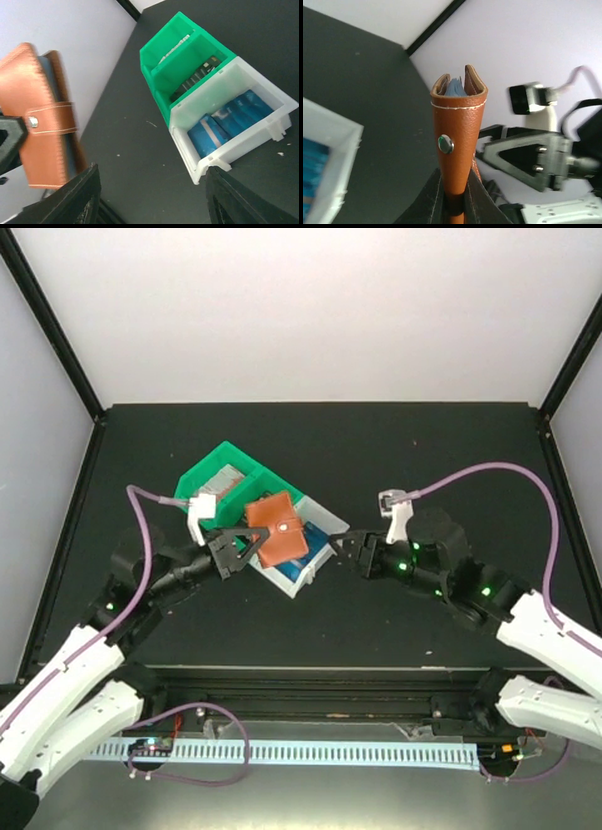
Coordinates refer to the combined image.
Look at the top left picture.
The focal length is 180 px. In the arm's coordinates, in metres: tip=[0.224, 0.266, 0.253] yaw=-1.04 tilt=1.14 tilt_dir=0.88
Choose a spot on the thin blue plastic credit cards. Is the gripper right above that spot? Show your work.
Thin blue plastic credit cards: at (229, 122)
Where the gripper would land: (257, 209)
Gap right in the image ≈ -0.004 m
Gap up in the image ≈ 0.137 m
Image right, in the arm's axes = (cos(yaw), sin(yaw)) = (cos(-1.04), sin(-1.04)) = (0.506, -0.862)
Image up, in the arm's axes = (-sin(yaw), cos(yaw)) = (0.862, 0.506)
Move = gap right * image right + gap up * image up = -0.004 * (0.506, -0.862) + 0.137 * (0.862, 0.506) = (0.116, 0.073) m
New position = tip + move = (0.224, 0.266) + (0.116, 0.073) = (0.340, 0.339) m
Distance to move = sqrt(0.116^2 + 0.073^2) = 0.137 m
Lined up (within 0.02 m)? 0.137 >= 0.02, so no
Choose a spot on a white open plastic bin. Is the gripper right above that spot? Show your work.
White open plastic bin: at (243, 74)
Where the gripper would land: (257, 209)
Gap right in the image ≈ 0.046 m (measured parallel to the ground, though from here the point appears left of the landing spot)
Gap up in the image ≈ 0.191 m
Image right, in the arm's axes = (cos(yaw), sin(yaw)) = (cos(-1.04), sin(-1.04)) = (0.506, -0.862)
Image up, in the arm's axes = (-sin(yaw), cos(yaw)) = (0.862, 0.506)
Move = gap right * image right + gap up * image up = 0.046 * (0.506, -0.862) + 0.191 * (0.862, 0.506) = (0.188, 0.057) m
New position = tip + move = (0.224, 0.266) + (0.188, 0.057) = (0.412, 0.323) m
Distance to move = sqrt(0.188^2 + 0.057^2) = 0.196 m
Lined up (within 0.02 m)? 0.196 >= 0.02, so no
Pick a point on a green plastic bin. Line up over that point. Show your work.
Green plastic bin: at (184, 56)
Where the gripper would land: (257, 209)
Gap right in the image ≈ -0.045 m
Gap up in the image ≈ 0.294 m
Image right, in the arm's axes = (cos(yaw), sin(yaw)) = (cos(-1.04), sin(-1.04)) = (0.506, -0.862)
Image up, in the arm's axes = (-sin(yaw), cos(yaw)) = (0.862, 0.506)
Move = gap right * image right + gap up * image up = -0.045 * (0.506, -0.862) + 0.294 * (0.862, 0.506) = (0.231, 0.188) m
New position = tip + move = (0.224, 0.266) + (0.231, 0.188) = (0.455, 0.454) m
Distance to move = sqrt(0.231^2 + 0.188^2) = 0.298 m
Lined up before moving (within 0.02 m)? 0.298 >= 0.02, so no
